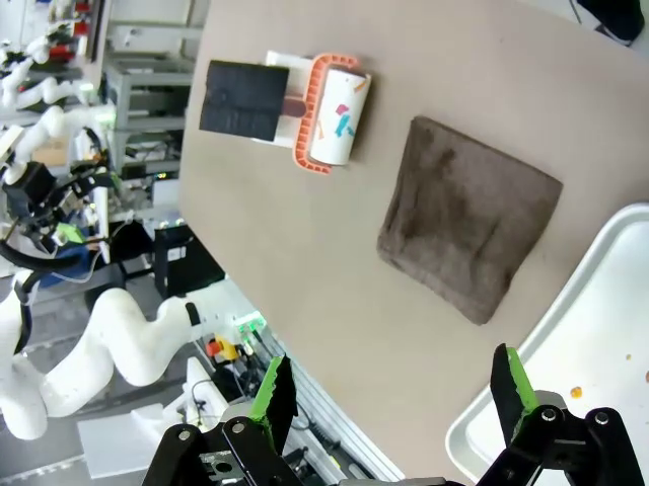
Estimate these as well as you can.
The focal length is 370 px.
* **lens-to-point at column 440, row 214 distance (centimetres):** 35.4
* **depth of the point at column 572, row 432 (centimetres):** 7.7
* **straight-line distance the point at column 572, row 432 to the point at column 348, row 296 (centimetres):** 41.1
* **depth at the point at column 362, row 92 (centimetres):** 36.6
